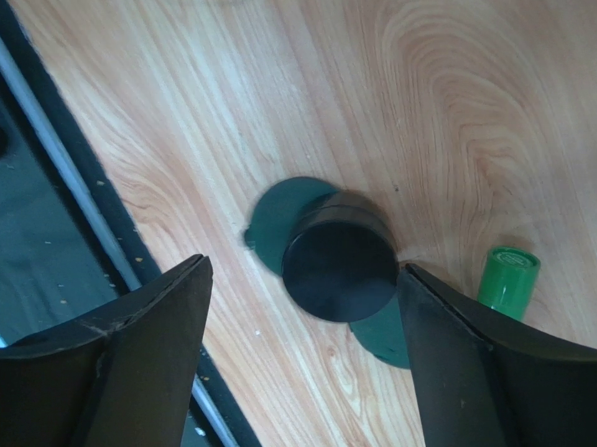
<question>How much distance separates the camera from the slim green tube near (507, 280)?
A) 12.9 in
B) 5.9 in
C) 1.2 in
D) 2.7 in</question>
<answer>B</answer>
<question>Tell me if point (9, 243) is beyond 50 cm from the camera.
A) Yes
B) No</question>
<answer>B</answer>
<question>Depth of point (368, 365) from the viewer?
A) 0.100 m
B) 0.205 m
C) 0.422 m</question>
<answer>B</answer>
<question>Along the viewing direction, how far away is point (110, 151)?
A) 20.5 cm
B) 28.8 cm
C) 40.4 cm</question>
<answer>A</answer>
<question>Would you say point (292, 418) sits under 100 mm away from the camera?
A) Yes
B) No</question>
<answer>B</answer>
